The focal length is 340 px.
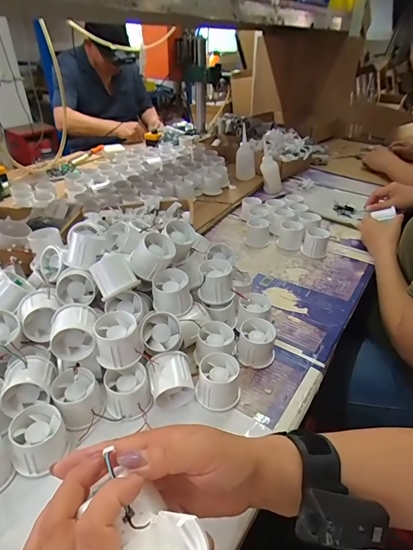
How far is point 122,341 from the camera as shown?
405 mm

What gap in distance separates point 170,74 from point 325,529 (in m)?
1.54

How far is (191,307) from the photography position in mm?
517

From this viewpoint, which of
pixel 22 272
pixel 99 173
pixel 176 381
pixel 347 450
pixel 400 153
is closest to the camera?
pixel 347 450

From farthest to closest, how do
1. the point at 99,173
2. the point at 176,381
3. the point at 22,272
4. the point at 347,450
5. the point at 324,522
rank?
the point at 99,173 → the point at 22,272 → the point at 176,381 → the point at 347,450 → the point at 324,522

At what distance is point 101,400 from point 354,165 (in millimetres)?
1202

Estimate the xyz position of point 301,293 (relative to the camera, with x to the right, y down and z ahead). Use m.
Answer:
(0.177, 0.035, 0.640)

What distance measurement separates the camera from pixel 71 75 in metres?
1.64

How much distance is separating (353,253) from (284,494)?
23.67 inches

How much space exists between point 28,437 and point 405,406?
0.61 m

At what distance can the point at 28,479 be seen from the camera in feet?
1.20

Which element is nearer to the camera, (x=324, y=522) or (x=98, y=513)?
(x=98, y=513)

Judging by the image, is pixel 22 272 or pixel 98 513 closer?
pixel 98 513

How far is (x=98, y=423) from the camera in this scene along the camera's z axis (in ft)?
1.37

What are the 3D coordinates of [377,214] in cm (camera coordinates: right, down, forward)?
(39.9, -14.2, 80.1)

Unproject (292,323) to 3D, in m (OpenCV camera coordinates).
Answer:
(0.143, 0.081, 0.569)

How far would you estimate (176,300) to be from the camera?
18.98 inches

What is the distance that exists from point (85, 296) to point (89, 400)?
0.15m

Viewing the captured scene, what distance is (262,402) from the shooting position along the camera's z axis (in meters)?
0.45

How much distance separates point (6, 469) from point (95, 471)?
0.693 ft

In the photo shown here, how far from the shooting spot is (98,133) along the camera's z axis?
161.9 centimetres

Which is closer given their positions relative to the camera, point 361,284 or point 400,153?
point 361,284

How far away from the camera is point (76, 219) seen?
75.5 cm
